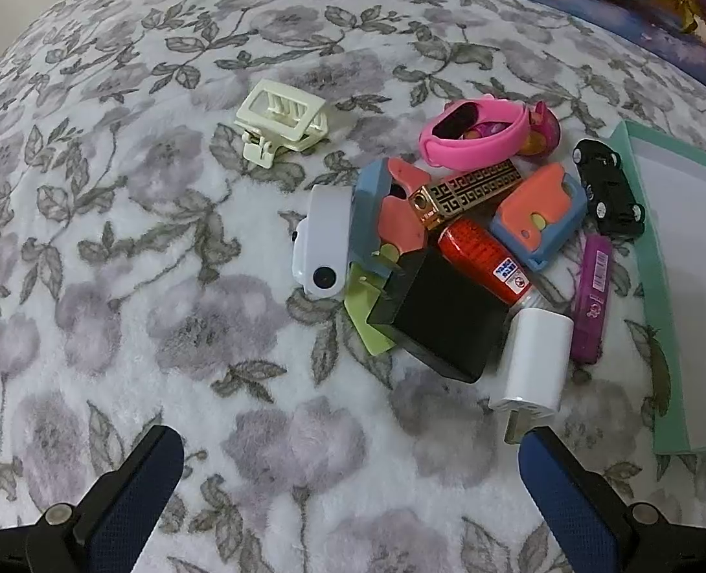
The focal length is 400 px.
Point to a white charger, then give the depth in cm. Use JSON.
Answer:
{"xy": [535, 366], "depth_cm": 15.3}

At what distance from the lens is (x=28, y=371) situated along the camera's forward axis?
0.604 ft

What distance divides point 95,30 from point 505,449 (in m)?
0.580

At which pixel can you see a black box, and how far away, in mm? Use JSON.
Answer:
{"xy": [444, 317], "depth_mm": 163}

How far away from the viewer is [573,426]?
0.179 m

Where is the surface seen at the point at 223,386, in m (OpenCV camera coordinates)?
(-0.065, 0.050, 0.187)

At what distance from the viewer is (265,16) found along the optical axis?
0.313m

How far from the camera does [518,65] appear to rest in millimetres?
273

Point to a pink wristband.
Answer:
(470, 133)

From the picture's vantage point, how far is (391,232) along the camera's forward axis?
7.61 inches

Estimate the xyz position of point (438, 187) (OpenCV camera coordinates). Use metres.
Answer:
(0.043, -0.050, 0.192)

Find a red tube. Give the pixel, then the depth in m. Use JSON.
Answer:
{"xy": [486, 262], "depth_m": 0.193}

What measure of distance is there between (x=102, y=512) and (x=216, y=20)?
413 millimetres

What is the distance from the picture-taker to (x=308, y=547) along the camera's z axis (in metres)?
0.157

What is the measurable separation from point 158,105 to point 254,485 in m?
0.264

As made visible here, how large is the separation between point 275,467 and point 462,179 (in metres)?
0.174

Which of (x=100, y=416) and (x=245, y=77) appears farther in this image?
(x=245, y=77)

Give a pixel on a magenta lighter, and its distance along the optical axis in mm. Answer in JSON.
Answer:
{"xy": [591, 298], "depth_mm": 195}

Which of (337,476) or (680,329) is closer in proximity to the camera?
(337,476)

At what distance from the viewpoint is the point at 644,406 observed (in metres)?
0.182

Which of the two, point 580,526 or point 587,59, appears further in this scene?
point 587,59

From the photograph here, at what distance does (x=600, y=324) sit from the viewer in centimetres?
19.0

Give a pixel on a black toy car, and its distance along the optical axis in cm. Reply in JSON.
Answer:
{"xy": [606, 188], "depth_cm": 20.8}
